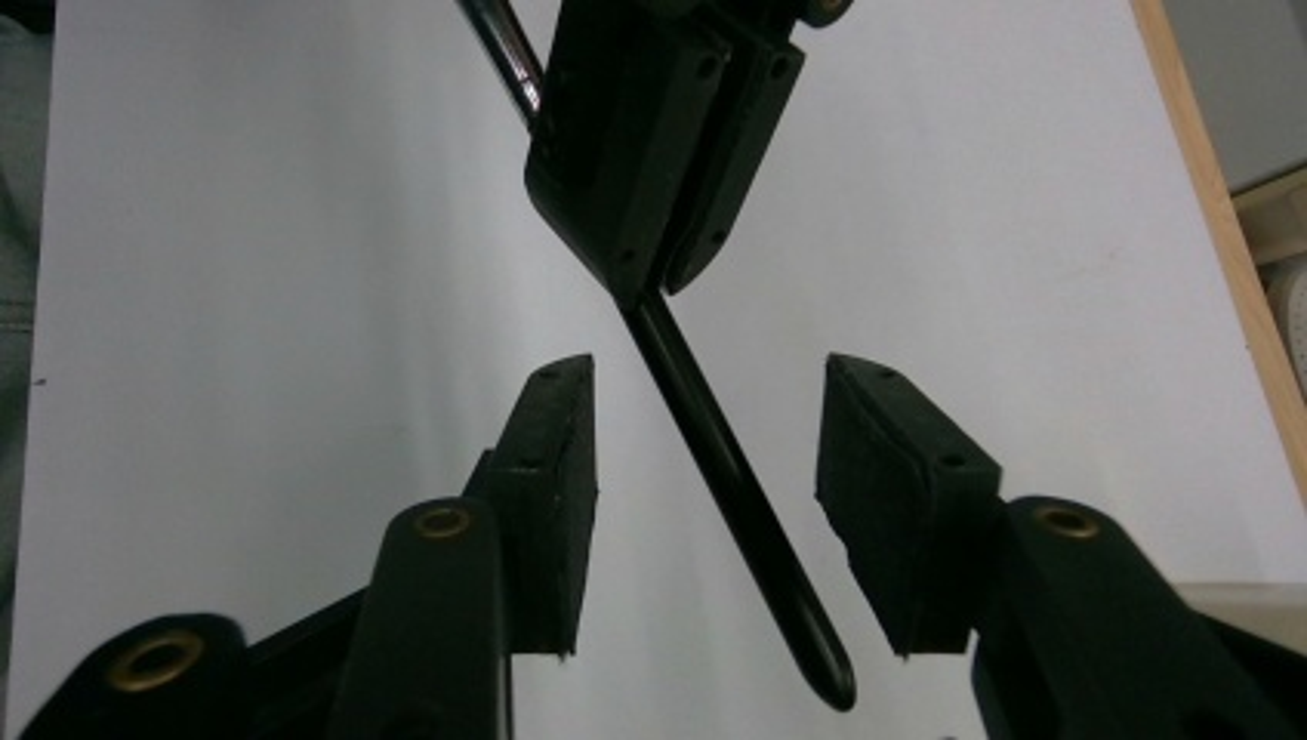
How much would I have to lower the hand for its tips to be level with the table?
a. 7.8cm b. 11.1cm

a

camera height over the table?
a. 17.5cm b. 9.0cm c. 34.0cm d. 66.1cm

a

